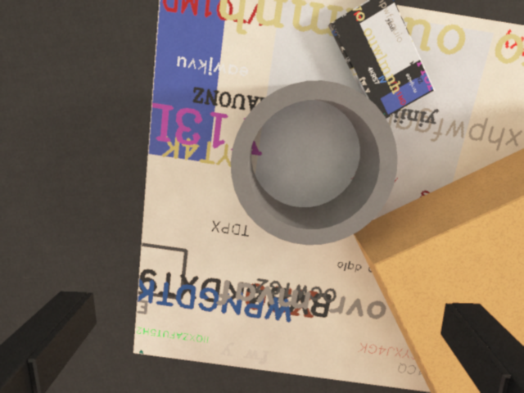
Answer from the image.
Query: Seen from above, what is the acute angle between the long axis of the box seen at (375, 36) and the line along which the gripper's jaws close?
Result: 59°
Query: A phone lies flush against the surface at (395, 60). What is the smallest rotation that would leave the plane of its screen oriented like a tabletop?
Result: 0°
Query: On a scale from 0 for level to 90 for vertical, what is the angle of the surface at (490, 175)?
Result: 90°
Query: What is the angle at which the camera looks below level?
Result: 76°
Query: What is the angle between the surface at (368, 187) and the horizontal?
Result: 90°
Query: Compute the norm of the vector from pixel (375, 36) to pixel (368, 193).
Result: 10 centimeters
